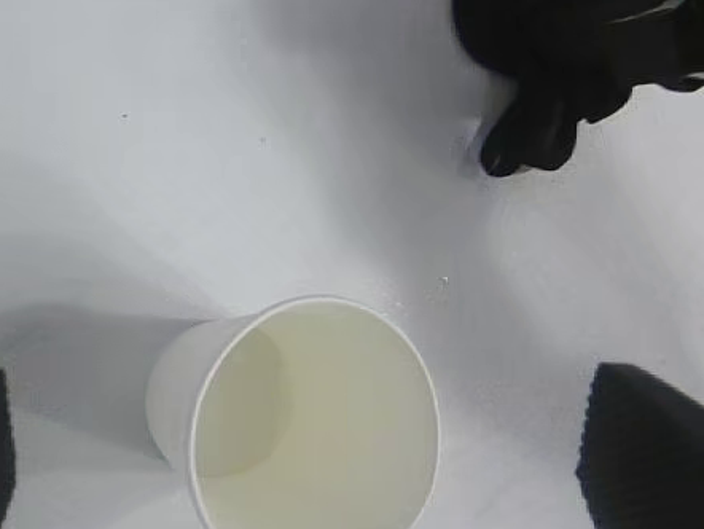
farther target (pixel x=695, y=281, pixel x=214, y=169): pixel x=695, y=281
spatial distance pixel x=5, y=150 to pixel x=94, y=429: 0.09 m
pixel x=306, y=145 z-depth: 0.28 m
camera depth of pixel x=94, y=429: 0.24 m
